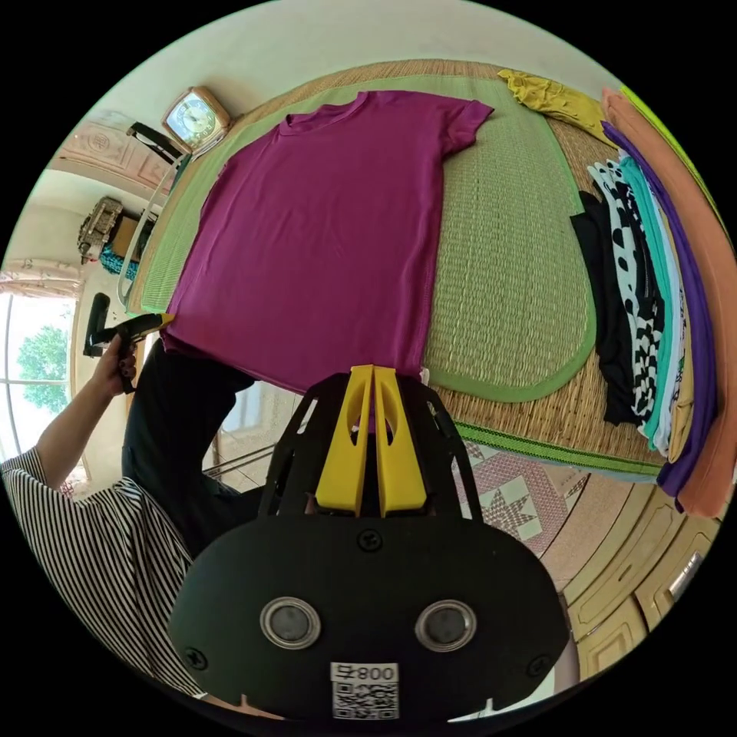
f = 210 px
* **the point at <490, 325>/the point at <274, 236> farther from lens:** the point at <274, 236>
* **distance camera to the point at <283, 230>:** 24.0 cm
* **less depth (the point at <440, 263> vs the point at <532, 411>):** the point at <532, 411>
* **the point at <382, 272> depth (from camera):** 19.1 cm
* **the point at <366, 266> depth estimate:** 19.7 cm
